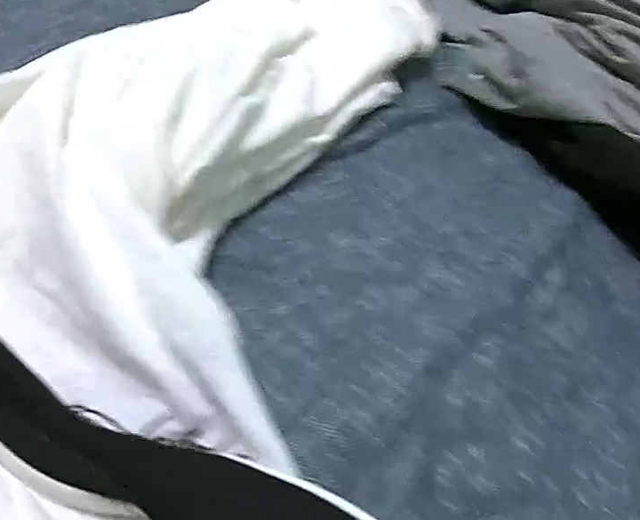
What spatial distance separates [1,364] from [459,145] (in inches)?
11.41

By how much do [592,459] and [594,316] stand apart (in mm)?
90

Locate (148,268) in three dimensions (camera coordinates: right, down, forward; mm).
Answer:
(-52, 2, 162)

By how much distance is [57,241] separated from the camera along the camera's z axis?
160 mm

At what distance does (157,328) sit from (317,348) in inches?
2.56

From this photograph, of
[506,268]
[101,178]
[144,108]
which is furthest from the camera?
[506,268]

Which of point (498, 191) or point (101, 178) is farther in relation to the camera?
point (498, 191)

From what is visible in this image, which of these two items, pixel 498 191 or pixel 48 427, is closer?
pixel 48 427

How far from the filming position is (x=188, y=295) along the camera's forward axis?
0.160 meters

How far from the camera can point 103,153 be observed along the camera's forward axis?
0.188 m

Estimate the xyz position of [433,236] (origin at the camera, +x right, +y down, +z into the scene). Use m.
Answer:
(0.055, -0.013, 0.263)

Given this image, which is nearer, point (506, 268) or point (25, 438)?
point (25, 438)

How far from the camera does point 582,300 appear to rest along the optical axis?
27.6cm

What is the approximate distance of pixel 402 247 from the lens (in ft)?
0.818

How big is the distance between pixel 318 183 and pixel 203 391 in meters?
0.141

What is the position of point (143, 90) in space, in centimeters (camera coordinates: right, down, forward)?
(-7.1, -7.6, 21.8)

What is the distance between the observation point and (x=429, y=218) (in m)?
0.272

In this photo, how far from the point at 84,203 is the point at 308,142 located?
0.393 feet

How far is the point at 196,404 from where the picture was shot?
0.142m

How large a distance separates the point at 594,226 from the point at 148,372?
30.4cm

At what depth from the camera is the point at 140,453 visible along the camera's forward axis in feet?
0.373

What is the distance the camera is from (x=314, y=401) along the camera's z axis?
0.180m

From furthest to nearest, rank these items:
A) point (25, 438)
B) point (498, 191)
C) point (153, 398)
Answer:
point (498, 191) > point (153, 398) > point (25, 438)
